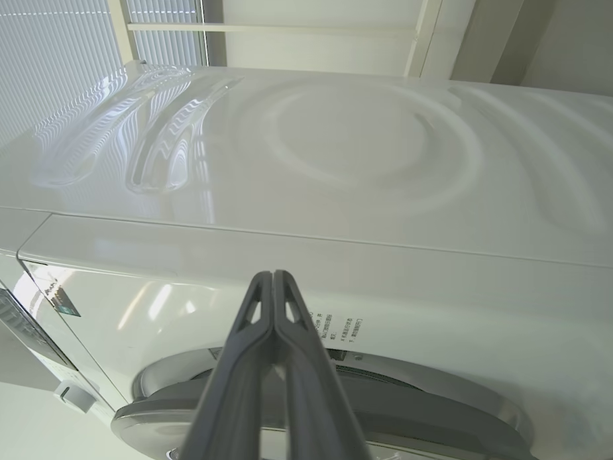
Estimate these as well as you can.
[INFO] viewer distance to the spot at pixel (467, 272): 24 centimetres.
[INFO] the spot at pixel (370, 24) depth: 80 centimetres.
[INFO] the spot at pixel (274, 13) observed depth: 79 centimetres.
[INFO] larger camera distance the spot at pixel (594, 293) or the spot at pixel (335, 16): The spot at pixel (335, 16).
